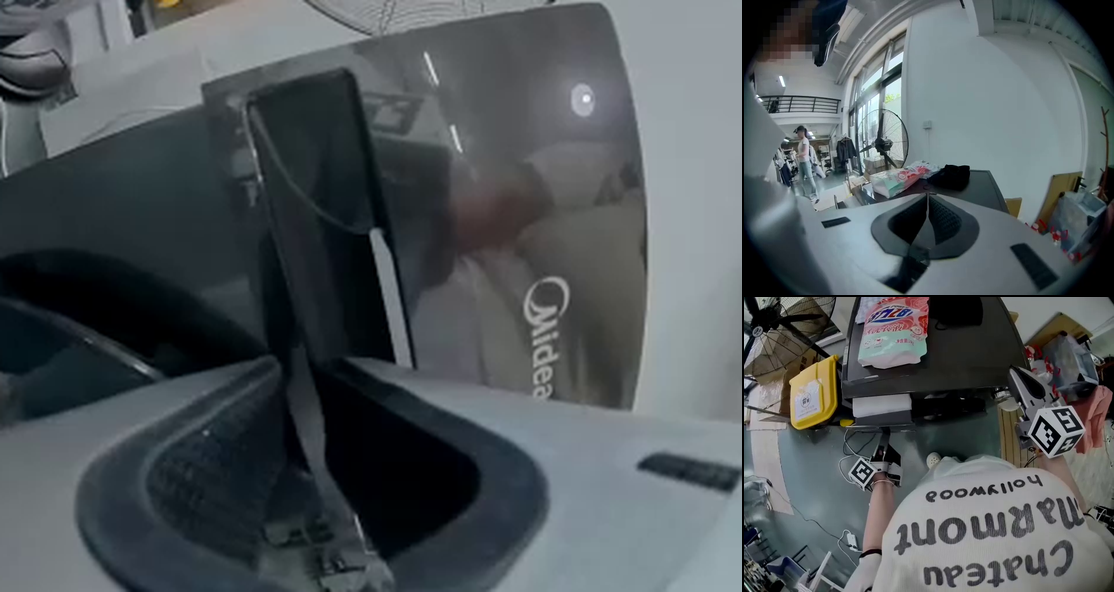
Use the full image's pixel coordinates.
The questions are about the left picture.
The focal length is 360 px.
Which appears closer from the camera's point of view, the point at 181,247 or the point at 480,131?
the point at 480,131

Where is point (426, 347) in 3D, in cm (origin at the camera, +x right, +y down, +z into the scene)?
(1.9, 1.8, 13.0)

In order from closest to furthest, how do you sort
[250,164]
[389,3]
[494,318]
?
[250,164]
[494,318]
[389,3]

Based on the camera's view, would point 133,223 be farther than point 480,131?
Yes

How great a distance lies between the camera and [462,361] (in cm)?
13.4

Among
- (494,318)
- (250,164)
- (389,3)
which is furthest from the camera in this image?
(389,3)

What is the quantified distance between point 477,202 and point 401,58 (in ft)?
0.183

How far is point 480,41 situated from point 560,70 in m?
0.035

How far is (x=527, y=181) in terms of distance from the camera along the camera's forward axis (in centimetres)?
12.1

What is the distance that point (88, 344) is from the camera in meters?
0.159

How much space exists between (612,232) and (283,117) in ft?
0.439

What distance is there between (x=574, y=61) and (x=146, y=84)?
36.27 inches

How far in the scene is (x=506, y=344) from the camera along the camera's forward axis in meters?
0.136

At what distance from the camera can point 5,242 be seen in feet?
0.550

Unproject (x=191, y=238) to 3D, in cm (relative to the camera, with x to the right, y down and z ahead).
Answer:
(-9.5, -2.8, 17.3)

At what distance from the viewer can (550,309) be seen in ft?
0.448

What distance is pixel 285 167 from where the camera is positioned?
0.104 meters

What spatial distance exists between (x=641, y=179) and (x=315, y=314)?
0.141m

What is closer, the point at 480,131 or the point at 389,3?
the point at 480,131

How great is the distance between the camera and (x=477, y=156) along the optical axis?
4.56 inches

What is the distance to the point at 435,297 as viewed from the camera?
0.126m

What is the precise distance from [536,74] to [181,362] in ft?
0.712

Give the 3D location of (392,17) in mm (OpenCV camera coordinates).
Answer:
(62, -535, 565)
